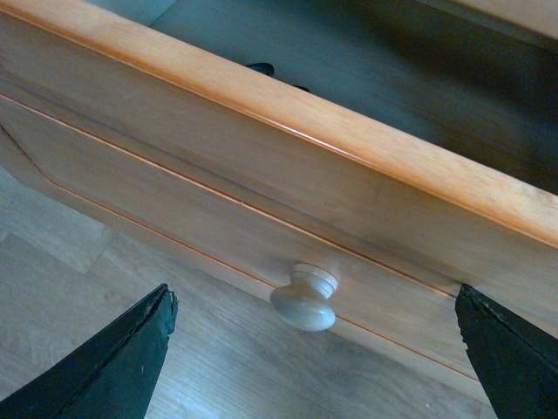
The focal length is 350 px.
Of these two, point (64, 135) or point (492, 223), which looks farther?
point (64, 135)

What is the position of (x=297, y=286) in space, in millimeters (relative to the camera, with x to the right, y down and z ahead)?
(6, 24, 116)

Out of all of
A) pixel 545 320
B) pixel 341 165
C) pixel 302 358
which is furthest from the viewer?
pixel 302 358

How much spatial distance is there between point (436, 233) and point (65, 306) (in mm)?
476

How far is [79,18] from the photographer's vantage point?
0.252 feet

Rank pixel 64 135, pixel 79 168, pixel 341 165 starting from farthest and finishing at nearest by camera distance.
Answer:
1. pixel 79 168
2. pixel 64 135
3. pixel 341 165

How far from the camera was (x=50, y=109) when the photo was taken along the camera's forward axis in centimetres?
11.0

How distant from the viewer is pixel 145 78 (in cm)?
7.4

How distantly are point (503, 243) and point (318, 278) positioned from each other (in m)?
0.057

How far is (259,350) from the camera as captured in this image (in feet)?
1.404

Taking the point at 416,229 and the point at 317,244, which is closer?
the point at 416,229

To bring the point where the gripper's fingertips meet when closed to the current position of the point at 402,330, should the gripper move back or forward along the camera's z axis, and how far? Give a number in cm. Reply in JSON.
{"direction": "forward", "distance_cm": 3.3}

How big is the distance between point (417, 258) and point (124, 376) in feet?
0.248

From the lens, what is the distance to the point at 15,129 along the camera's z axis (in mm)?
137

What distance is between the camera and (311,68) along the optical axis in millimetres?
236

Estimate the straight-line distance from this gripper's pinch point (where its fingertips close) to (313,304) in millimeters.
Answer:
12

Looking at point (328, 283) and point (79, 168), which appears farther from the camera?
point (79, 168)

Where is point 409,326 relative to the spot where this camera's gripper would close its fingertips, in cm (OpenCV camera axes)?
(4.0, 1.9, 2.7)

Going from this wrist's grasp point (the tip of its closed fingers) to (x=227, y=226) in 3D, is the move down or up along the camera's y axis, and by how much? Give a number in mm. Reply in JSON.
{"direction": "up", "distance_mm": 18}

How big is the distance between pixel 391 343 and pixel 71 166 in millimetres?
156

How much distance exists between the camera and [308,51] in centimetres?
24.2

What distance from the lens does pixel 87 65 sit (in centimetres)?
7.9

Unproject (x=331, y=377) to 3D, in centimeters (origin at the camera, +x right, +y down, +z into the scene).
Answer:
(6.4, 20.0, 42.2)

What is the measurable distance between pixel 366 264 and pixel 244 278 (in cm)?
7.9

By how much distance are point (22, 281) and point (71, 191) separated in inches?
14.10

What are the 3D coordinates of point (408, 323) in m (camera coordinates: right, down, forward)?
(0.047, 0.040, 0.125)

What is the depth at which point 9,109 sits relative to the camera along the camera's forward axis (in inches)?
4.86
